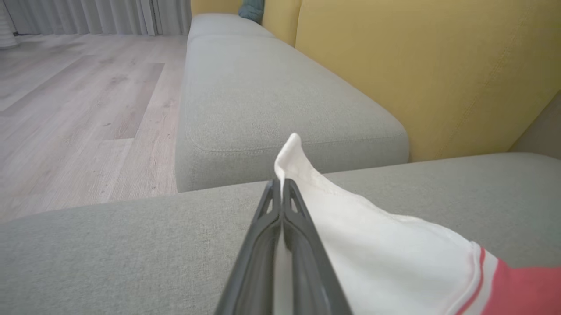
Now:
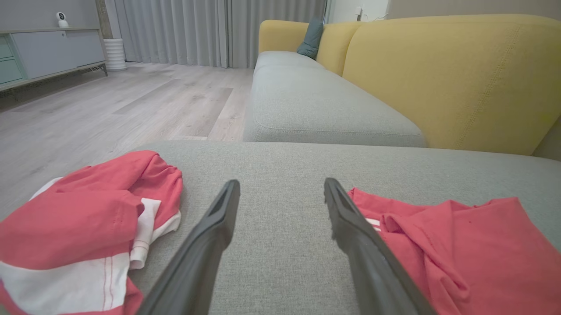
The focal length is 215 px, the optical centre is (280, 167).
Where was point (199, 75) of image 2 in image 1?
[119, 48]
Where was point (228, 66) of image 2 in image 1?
[156, 33]
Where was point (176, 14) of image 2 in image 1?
out of view
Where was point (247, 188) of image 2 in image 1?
out of view
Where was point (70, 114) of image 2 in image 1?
out of view
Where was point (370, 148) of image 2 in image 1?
[369, 191]
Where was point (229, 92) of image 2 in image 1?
[160, 70]
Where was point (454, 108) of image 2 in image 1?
[445, 100]
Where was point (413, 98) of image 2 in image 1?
[388, 82]
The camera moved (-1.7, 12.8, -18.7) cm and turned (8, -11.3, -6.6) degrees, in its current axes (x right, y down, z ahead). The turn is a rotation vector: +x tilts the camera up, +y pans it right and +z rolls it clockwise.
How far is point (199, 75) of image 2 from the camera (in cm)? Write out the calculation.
In image 1: (119, 48)
Lens distortion: too large to triangulate
Depth ~ 275.9 cm
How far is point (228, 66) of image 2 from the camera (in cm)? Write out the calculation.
In image 1: (156, 33)
Lens distortion: small
Corrected for the turn = (156, 33) rotated by (-8, 11.3, 6.6) degrees = (226, 71)
Shift in y = 71 - 66 = 5 px, too small to triangulate
Depth ~ 345.5 cm
